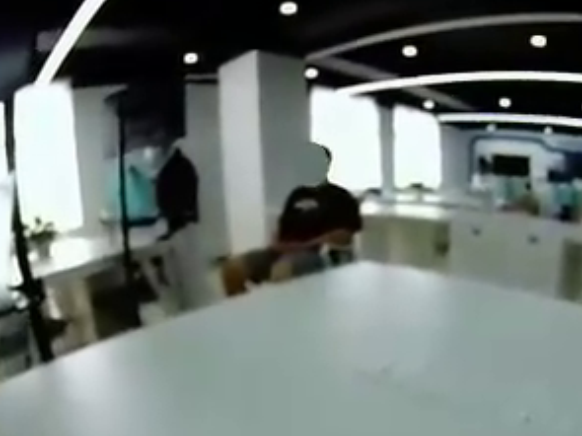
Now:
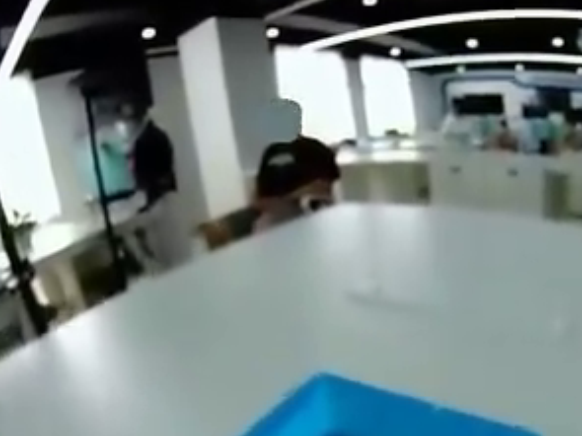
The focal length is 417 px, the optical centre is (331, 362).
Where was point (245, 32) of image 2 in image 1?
[285, 69]
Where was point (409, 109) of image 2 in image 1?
[436, 163]
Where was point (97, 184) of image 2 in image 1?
[120, 206]
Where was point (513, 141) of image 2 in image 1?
[536, 204]
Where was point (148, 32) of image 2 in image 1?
[191, 57]
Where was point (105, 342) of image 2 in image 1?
[109, 380]
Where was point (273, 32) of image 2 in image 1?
[312, 72]
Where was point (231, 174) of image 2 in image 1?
[256, 210]
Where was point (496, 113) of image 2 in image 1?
[521, 175]
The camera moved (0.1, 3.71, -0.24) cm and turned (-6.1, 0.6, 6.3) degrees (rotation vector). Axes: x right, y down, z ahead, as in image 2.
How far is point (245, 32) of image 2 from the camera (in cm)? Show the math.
Same point in image 1: (285, 69)
Lens distortion: too large to triangulate
Estimated depth ≈ 295.6 cm
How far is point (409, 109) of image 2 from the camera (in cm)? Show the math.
Same point in image 1: (436, 163)
Lens distortion: too large to triangulate
Estimated depth ≈ 530.5 cm
